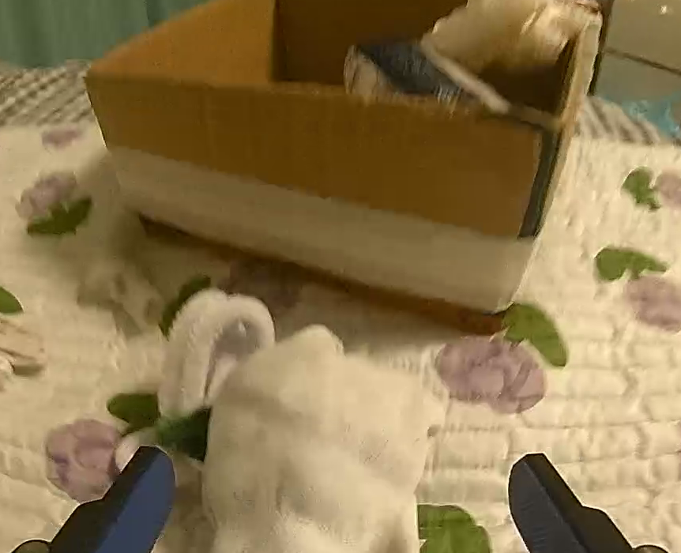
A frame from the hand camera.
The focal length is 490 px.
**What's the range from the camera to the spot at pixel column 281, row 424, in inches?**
4.9

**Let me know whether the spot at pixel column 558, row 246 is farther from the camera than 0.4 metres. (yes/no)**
no

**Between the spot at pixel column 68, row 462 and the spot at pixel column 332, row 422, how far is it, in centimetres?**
13.2

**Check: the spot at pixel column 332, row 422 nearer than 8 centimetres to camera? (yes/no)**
no

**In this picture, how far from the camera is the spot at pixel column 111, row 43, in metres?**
1.166

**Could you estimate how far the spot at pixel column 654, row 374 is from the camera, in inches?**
7.8

